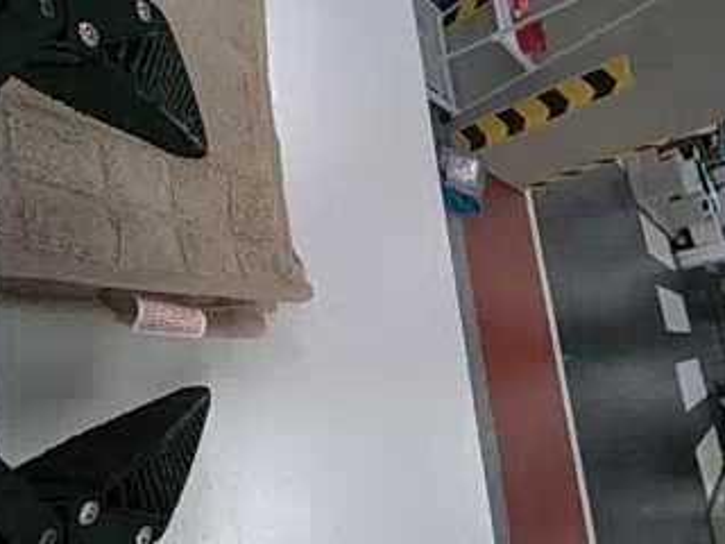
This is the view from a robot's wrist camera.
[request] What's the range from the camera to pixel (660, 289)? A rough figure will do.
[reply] 5.85 m
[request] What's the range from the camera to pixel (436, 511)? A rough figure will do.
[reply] 0.33 m
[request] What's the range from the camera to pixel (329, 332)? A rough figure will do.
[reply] 0.29 m
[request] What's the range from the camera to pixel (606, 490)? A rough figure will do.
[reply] 2.97 m
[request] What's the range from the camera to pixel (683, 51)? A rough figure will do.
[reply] 1.65 m
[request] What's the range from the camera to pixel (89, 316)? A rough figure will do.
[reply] 0.20 m
